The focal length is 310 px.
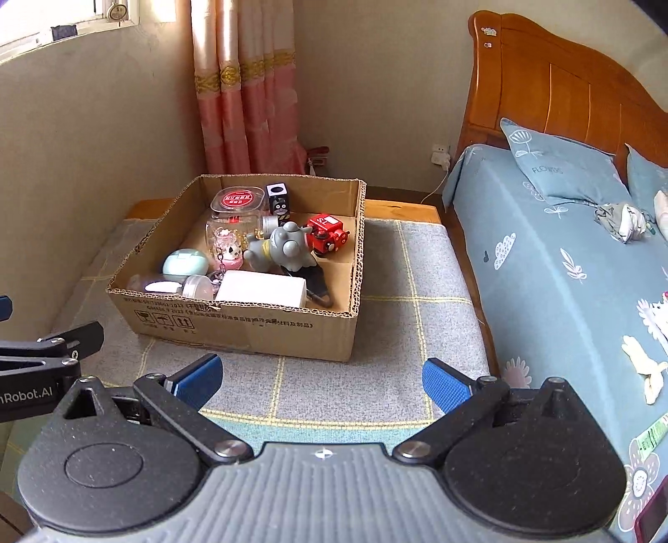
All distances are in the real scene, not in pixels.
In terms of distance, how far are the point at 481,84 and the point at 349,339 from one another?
1204mm

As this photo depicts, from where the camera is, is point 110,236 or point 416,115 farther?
point 416,115

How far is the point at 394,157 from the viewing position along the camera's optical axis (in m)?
1.36

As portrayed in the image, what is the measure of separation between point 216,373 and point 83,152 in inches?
18.36

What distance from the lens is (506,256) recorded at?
78.0cm

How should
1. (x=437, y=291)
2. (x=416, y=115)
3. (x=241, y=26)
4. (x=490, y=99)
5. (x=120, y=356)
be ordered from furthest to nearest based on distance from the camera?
(x=416, y=115) > (x=490, y=99) > (x=241, y=26) > (x=437, y=291) > (x=120, y=356)

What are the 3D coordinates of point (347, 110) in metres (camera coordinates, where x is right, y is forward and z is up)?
(0.108, 1.217, 0.777)

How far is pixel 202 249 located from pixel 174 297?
154 millimetres

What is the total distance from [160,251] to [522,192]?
3.245ft

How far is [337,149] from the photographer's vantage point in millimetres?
1359

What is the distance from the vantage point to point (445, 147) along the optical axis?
4.231 ft

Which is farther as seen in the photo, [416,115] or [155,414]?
[416,115]

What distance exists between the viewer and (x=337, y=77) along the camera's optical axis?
110.5 centimetres

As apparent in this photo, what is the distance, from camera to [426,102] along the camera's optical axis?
1.14 metres

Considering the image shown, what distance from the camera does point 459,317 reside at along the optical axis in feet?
1.14

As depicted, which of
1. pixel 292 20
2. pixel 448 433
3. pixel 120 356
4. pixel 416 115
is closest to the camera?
pixel 448 433

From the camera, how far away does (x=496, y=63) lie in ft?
2.77

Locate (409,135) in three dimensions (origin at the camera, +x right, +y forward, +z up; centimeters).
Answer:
(40.1, 127.6, 69.5)

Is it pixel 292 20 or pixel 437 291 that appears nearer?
pixel 437 291

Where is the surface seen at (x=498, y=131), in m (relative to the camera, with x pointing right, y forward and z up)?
(0.719, 1.011, 0.637)

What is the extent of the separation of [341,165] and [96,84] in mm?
1215

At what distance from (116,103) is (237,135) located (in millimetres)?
341

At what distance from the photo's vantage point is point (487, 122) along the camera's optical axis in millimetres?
1000
